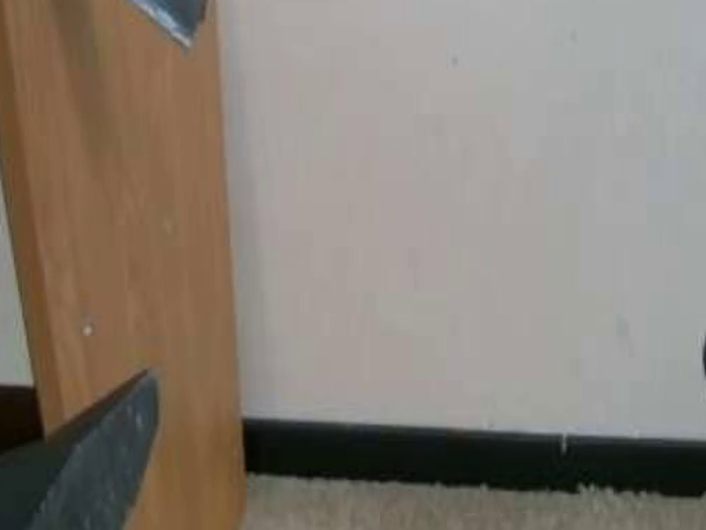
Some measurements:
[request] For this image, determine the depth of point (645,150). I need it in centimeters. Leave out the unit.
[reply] 62.7
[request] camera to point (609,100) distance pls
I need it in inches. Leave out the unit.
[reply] 24.3
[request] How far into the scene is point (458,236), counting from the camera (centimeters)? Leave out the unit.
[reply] 66.5
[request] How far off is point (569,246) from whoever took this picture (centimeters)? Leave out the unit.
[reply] 65.9
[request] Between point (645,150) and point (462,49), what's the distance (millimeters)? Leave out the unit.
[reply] 186
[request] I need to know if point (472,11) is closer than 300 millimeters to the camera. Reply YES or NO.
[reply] NO
